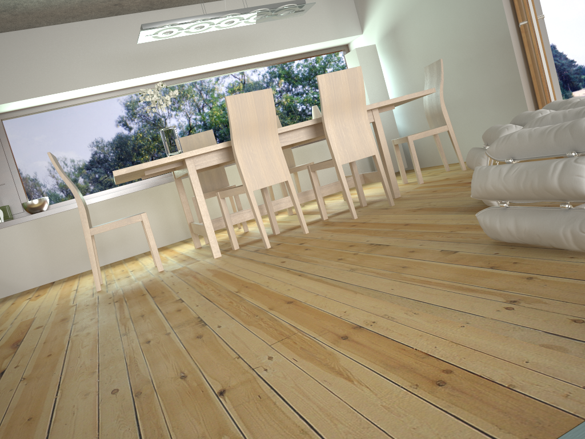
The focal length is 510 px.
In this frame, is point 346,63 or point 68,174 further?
point 346,63

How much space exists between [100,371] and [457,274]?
125 cm

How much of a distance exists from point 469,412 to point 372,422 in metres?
0.18

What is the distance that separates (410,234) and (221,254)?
5.15 ft

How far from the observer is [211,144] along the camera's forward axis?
4957mm

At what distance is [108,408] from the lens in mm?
1384

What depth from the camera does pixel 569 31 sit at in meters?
17.9

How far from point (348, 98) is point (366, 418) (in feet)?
9.27

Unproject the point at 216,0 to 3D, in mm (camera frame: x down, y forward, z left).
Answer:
(-2276, 5670, 847)

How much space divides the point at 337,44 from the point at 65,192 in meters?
3.76

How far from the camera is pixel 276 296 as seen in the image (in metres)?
2.06

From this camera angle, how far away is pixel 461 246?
203 centimetres

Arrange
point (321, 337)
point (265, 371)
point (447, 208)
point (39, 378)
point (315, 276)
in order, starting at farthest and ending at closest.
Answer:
1. point (447, 208)
2. point (315, 276)
3. point (39, 378)
4. point (321, 337)
5. point (265, 371)

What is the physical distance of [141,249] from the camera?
17.5 feet

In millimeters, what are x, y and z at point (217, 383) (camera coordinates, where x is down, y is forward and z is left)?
(476, 1344, 199)

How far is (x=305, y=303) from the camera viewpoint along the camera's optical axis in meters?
1.85

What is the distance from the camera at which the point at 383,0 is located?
19.0ft

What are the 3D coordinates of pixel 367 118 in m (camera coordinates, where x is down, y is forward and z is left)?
(-0.62, 3.64, -0.54)

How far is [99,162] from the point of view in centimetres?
559

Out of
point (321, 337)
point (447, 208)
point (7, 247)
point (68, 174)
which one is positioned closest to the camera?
point (321, 337)

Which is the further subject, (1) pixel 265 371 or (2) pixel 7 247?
(2) pixel 7 247

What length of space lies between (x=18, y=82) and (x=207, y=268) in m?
3.16

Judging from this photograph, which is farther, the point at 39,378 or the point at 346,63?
the point at 346,63
